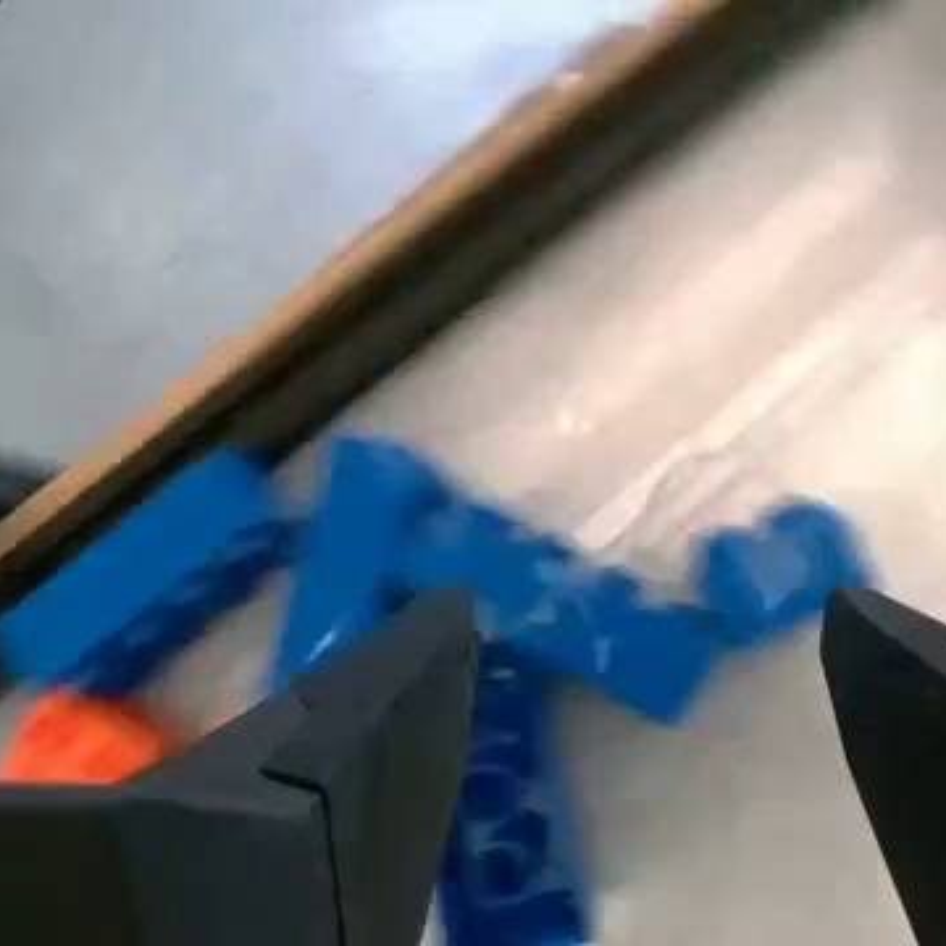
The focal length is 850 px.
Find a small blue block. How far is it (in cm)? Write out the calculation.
Location: (771, 568)
Edges: (704, 601), (854, 537)
Size in the image = sqrt((854 - 704)^2 + (601 - 537)^2) = 163 px
Actual size: about 3.3 cm
Distance from the camera = focal length * actual size / size in the image = 850 * 3.3 / 163 = 17.2 cm
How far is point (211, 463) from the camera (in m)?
0.18
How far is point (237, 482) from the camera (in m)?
0.18
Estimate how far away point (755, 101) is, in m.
0.22
